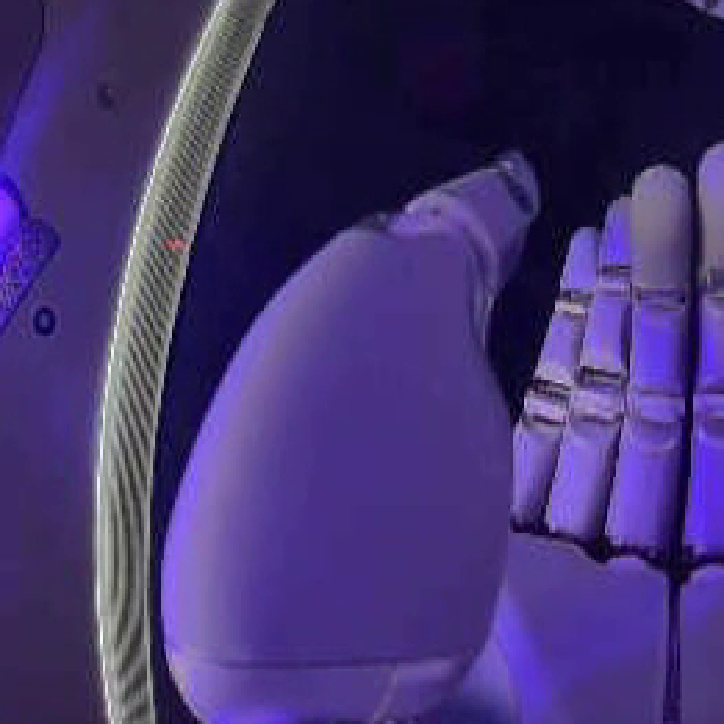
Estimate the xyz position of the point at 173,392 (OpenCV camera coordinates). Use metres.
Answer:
(-0.727, 0.103, 1.408)

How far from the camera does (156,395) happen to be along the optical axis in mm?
1392

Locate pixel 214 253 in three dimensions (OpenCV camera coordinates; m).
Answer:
(-0.536, -0.292, 1.320)

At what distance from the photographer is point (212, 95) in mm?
1373

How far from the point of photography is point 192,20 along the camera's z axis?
48.75 inches

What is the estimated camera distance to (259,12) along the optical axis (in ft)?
4.67

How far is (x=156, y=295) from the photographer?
135.2cm

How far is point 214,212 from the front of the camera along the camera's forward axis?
1371 mm

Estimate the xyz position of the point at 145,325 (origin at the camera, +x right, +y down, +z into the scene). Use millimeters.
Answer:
(-811, -86, 1334)

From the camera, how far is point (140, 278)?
129.4 cm

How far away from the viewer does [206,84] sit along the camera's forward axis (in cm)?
134.3

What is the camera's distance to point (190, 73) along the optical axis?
4.213ft
